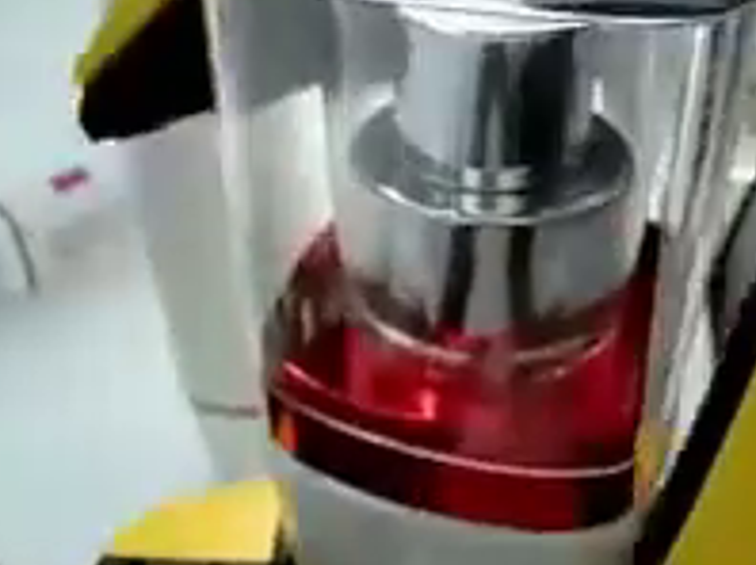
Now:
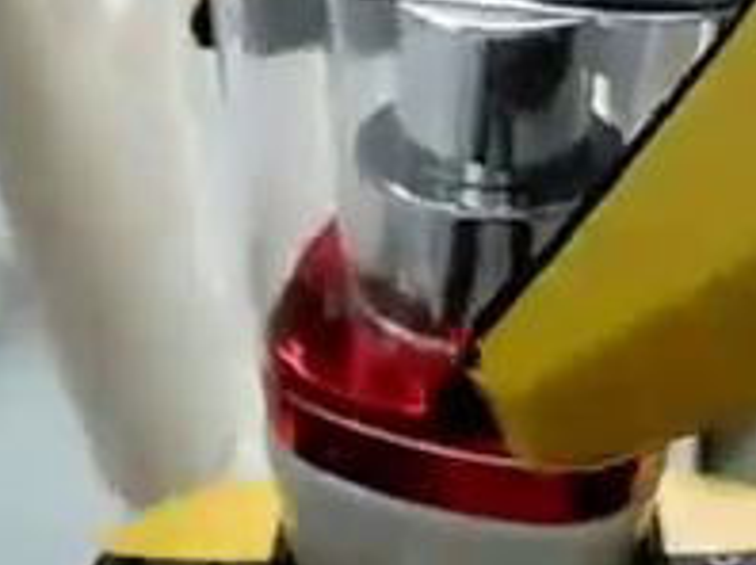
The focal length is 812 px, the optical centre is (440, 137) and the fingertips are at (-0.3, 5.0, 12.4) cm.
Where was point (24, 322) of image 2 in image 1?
[77, 282]
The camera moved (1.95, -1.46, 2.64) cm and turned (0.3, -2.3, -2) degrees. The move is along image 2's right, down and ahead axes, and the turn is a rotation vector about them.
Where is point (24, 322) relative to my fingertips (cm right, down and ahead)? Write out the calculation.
Match in image 1: (77, 282)
Lens distortion: too large to triangulate
Estimated depth: about 24.7 cm
Right of the camera: about -14.3 cm
Down from the camera: about 6.4 cm
Offset = (right, down, depth) - fingertips = (-14.3, 6.4, 24.7) - (-0.3, 5.0, 12.4) = (-14.0, 1.4, 12.3) cm
Is that point where the fingertips would close? no
